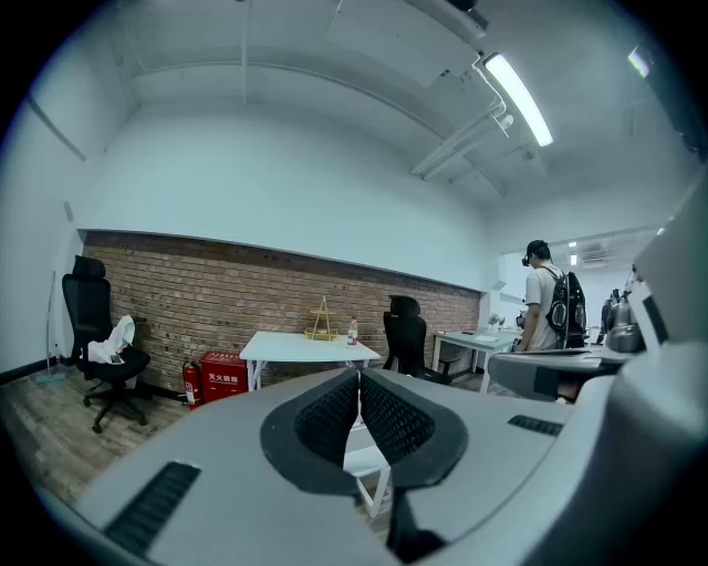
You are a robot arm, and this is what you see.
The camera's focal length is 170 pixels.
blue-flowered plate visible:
N
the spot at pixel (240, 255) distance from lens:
122 centimetres
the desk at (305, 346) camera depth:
104 centimetres
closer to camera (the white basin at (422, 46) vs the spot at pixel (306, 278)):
no white basin visible
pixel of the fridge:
fridge not visible
